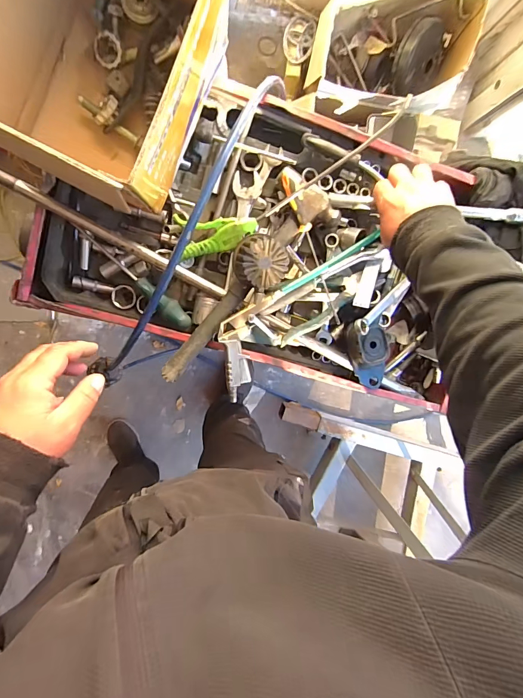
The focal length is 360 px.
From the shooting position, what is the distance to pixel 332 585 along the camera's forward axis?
237 mm

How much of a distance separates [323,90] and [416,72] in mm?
331

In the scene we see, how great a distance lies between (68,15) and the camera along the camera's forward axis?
43.2cm

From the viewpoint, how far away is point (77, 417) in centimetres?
37.1

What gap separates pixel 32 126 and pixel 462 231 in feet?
1.771

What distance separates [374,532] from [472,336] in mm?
1317

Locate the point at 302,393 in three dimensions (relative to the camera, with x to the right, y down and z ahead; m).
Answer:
(0.162, 0.173, 1.409)

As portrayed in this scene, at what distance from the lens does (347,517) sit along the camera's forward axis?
4.817 ft

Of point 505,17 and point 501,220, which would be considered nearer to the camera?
point 501,220

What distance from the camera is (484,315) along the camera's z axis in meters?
0.353

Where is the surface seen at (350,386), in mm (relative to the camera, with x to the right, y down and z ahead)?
(146, 62, 594)

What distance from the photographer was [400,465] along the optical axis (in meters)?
1.435

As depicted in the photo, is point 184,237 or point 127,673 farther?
point 184,237

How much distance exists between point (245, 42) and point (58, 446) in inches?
56.93

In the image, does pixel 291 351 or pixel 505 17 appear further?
pixel 505 17

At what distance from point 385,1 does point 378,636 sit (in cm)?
150.3

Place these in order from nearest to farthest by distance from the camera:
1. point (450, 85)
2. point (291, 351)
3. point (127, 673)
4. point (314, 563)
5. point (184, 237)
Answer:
point (127, 673) < point (314, 563) < point (184, 237) < point (291, 351) < point (450, 85)

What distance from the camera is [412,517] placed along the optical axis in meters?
1.409

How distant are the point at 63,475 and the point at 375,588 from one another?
4.582 feet

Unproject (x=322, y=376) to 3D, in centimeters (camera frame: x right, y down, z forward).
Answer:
(10.0, 4.4, 58.7)

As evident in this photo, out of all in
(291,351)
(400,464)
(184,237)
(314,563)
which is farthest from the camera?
(400,464)

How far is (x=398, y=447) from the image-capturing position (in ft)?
4.254

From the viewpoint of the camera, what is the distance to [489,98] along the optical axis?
3.809 ft
